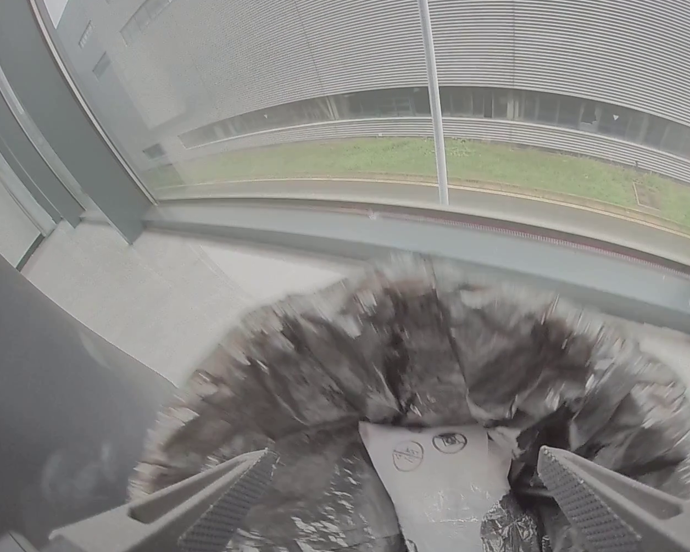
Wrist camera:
Assess if point (168, 437) is at a larger distance from the camera than point (306, 284).
Answer: nope
How far is point (401, 207) from where the picture was taken? In millimeters, please. Roughly is fine.
Answer: 456
What is the distance between the camera and point (630, 249)? In millimeters, please. Roughly is fine.
Answer: 272
Tell me the distance between the camera and point (635, 375). In millimeters, please. Roughly is fine.
Answer: 65
Range to point (354, 205)? In millimeters, please. Roughly is fine.
Answer: 500
Work out how far point (291, 232) is from the camera's viewpoint. In millimeters, please. Roughly is fine.
Answer: 523
Please give distance of point (401, 207) from point (291, 232). In millimeters, please. Roughly is fine.
Answer: 200
Between point (306, 284) and point (635, 375), how far is it? In millimeters, please. Roughly is fine.
Answer: 463
